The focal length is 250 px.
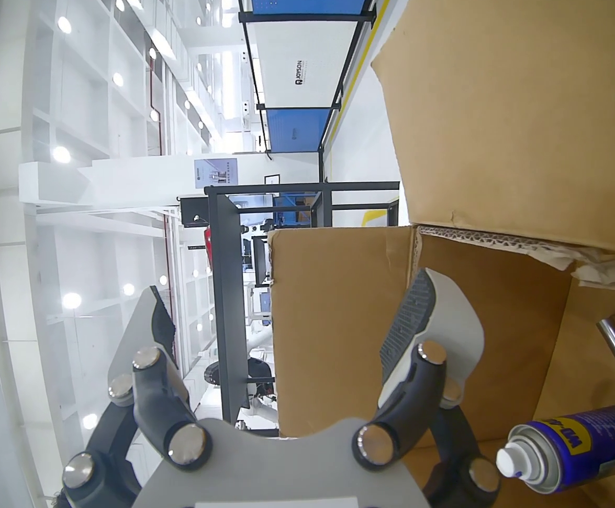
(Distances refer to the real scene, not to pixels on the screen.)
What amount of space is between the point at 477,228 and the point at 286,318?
160 millimetres

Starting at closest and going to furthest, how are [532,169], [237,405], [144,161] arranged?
[532,169]
[237,405]
[144,161]

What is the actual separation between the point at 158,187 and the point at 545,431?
15.143 feet

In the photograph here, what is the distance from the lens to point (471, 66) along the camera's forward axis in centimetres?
10.0

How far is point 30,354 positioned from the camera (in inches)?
107.90

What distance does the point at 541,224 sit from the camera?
0.094m

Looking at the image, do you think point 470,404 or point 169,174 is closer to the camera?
point 470,404

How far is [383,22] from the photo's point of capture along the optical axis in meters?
1.951

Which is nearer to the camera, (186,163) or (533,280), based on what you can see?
(533,280)

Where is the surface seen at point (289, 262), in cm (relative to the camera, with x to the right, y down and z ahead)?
(-1.7, 1.0, 21.6)

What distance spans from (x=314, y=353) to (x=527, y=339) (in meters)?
0.195

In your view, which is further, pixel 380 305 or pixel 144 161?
pixel 144 161

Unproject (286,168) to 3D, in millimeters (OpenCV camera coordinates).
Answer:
(-391, -1366, 4257)

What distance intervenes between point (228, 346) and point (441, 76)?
80.5cm

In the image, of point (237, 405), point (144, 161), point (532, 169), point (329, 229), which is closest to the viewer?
point (532, 169)

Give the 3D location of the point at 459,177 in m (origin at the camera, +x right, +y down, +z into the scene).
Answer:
(0.077, -0.038, 0.132)

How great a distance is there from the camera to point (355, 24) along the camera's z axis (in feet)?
7.156

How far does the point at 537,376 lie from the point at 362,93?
2899mm

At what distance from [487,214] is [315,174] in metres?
4.436

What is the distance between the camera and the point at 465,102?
0.110m

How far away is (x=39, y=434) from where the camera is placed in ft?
8.919

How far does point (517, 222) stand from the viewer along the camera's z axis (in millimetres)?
104

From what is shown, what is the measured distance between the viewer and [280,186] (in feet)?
2.393
